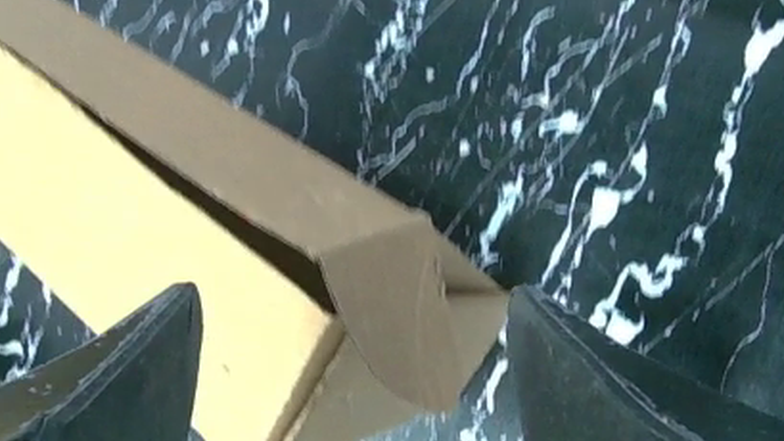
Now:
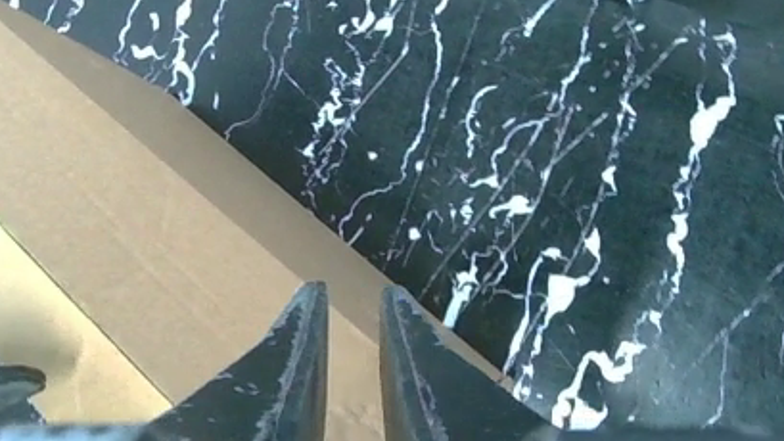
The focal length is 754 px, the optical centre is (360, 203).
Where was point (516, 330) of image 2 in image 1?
[557, 243]
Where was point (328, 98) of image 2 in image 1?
[392, 20]
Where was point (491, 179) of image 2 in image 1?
[543, 98]
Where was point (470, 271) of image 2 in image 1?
[516, 183]
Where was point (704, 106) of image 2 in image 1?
[760, 32]
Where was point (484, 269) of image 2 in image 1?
[529, 183]
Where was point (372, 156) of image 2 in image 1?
[430, 74]
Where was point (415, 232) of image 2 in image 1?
[465, 147]
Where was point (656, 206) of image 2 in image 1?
[706, 125]
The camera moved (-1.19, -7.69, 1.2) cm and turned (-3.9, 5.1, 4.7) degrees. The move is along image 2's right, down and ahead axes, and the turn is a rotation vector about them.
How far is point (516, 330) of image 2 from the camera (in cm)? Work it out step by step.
Match in image 1: (557, 243)
Lens distortion: small
Without the rotation = (557, 243) rotated by (3.9, -5.1, -4.7) degrees = (487, 178)
Disparity in y = 178 - 330 = -152 px
Pixels from centre = 178 - 203 = -25 px
Depth = (focal length * move down - pixels from centre * move ahead) / disparity = (754 * (-7.69) - (-25) * 1.2) / (-152) = (-5798.26 - (-30)) / (-152) = -5768.26 / (-152) = 37.9 cm
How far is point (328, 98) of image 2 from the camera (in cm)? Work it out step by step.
Match in image 1: (392, 20)
Lens distortion: small
Without the rotation = (392, 20) rotated by (3.9, -5.1, -4.7) degrees = (307, -35)
Disparity in y = -35 - 98 = -133 px
Pixels from centre = -35 - 203 = -238 px
Depth = (focal length * move down - pixels from centre * move ahead) / disparity = (754 * (-7.69) - (-238) * 1.2) / (-133) = (-5798.26 - (-285.6)) / (-133) = -5512.66 / (-133) = 41.4 cm
